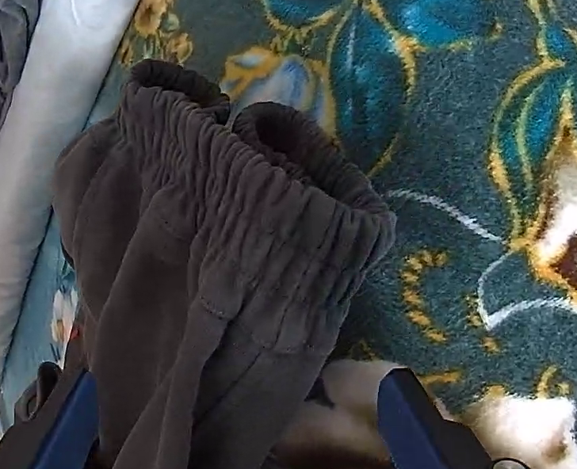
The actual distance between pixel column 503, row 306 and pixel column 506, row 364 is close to 0.7in.
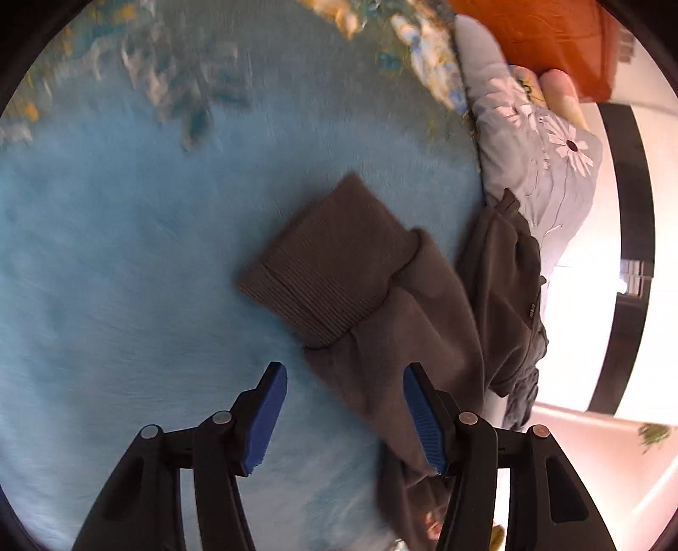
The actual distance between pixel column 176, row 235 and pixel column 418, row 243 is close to 5.9in.
